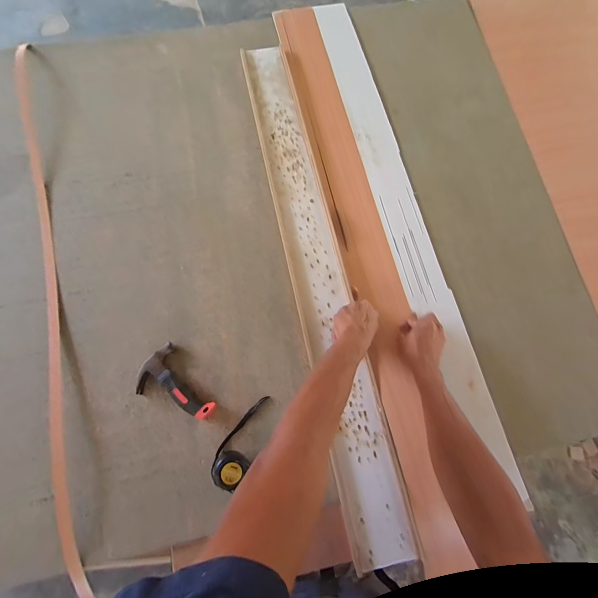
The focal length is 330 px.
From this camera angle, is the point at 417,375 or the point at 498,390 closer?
the point at 417,375

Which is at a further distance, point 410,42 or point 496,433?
point 410,42

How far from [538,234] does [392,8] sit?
30.15 inches

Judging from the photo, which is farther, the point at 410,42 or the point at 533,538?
the point at 410,42

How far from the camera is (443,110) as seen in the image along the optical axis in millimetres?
831

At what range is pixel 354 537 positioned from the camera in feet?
1.775

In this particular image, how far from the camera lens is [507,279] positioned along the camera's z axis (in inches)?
27.39

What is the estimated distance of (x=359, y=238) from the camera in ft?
2.381

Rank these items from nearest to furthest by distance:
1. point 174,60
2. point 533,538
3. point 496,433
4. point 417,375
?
point 533,538, point 417,375, point 496,433, point 174,60

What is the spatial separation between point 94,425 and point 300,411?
0.463 meters

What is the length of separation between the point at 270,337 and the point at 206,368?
0.455 feet

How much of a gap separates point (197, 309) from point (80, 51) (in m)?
0.760

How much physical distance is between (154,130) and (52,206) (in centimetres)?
29.3

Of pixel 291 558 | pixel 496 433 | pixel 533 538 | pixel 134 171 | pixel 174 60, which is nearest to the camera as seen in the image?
pixel 291 558

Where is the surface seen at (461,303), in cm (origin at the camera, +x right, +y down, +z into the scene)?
(33.8, 0.9, 68.3)

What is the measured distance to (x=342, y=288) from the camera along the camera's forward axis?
0.675m

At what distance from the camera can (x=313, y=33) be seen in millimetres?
890

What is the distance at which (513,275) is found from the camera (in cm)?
69.7

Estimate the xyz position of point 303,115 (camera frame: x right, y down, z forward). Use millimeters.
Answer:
(11, -448, 804)

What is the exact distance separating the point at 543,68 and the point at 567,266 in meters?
0.816

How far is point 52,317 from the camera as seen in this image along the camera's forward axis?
65.6 cm

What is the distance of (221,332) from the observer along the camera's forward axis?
66.1 centimetres

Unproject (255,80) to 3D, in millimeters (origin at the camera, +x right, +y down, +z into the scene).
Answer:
(-111, -553, 834)
